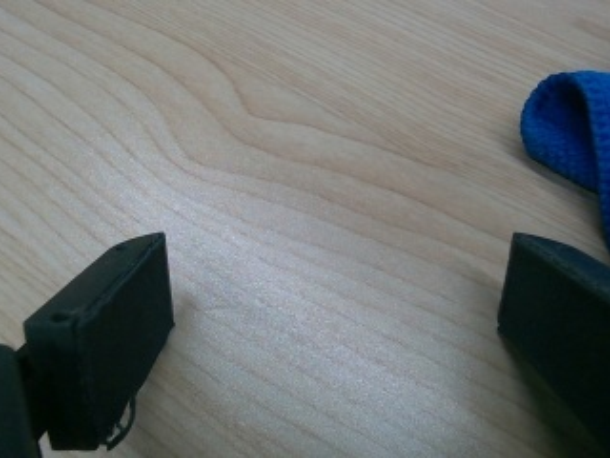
1. Under 0.07 m from the camera, the spot at pixel (424, 363)? Format: JSON
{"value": false}
2. Which has more distance from the camera: the spot at pixel (389, 117) or the spot at pixel (368, 437)? Format: JSON
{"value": "spot at pixel (389, 117)"}
3. Is the spot at pixel (481, 245) farther from the camera than the spot at pixel (473, 83)? Format: JSON
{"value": false}
4. The spot at pixel (195, 187) — depth (meters)? Roughly is fine. Format: JSON
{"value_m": 0.12}
5. Camera-to-spot at pixel (223, 304) range (meters)? Roughly is fine. Format: JSON
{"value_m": 0.10}
